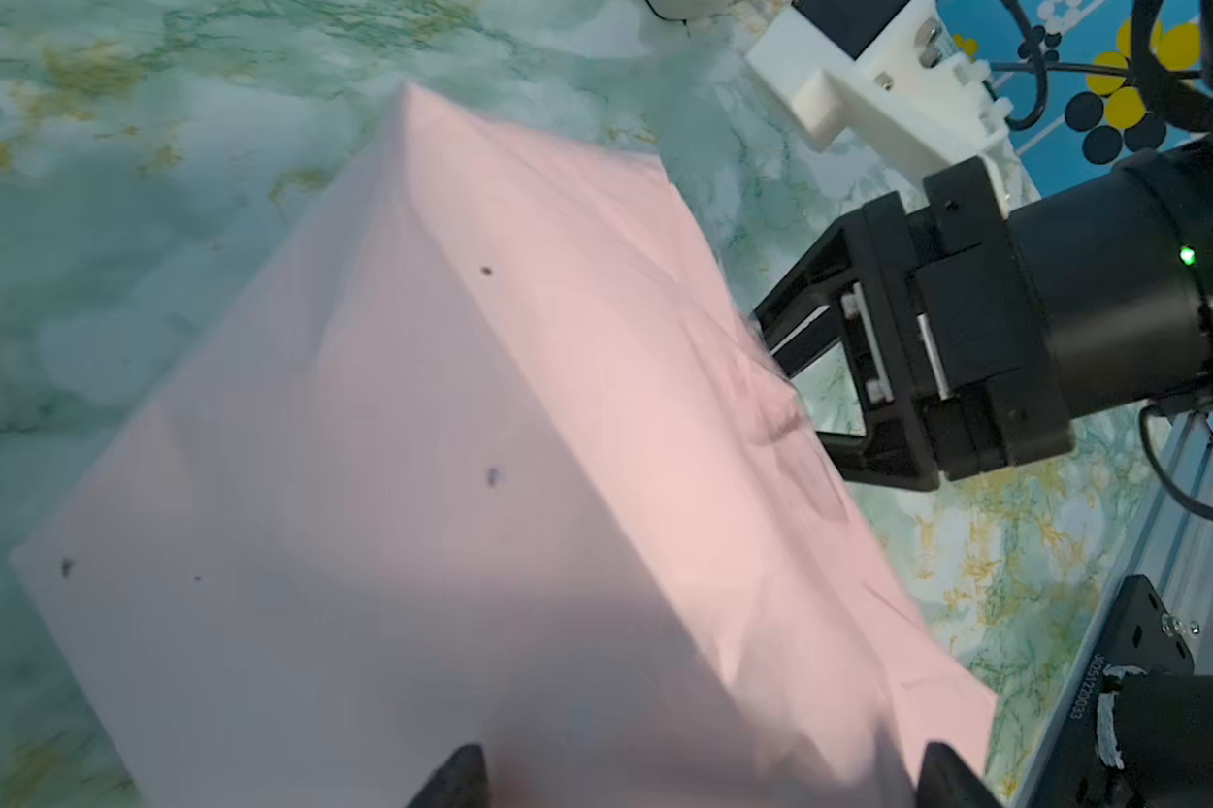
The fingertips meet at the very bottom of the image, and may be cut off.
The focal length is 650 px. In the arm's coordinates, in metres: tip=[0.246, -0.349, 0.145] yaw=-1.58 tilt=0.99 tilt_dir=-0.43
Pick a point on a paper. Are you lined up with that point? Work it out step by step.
Paper: at (494, 506)
Where the gripper would land if lowered straight down: (693, 780)
Gap right in the image ≈ -0.033 m
Gap up in the image ≈ 0.033 m
Image right, in the arm's axes = (cos(yaw), sin(yaw)) = (cos(-1.58), sin(-1.58)) = (-0.009, -1.000)
Image up, in the arm's axes = (-sin(yaw), cos(yaw)) = (1.000, -0.009)
Move = gap right · image right + gap up · image up = -0.033 · (-0.009, -1.000) + 0.033 · (1.000, -0.009) = (0.033, 0.033) m
Goal = tip + move = (0.246, -0.349) + (0.033, 0.033) = (0.279, -0.316) m
Distance to move = √(0.033² + 0.033²) = 0.047 m
Lined up (within 0.02 m)? 0.047 ≥ 0.02, so no
